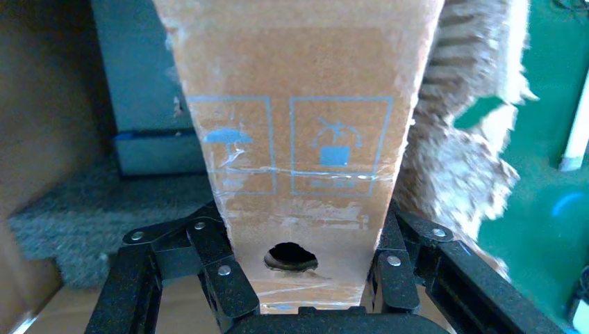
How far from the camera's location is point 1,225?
275 mm
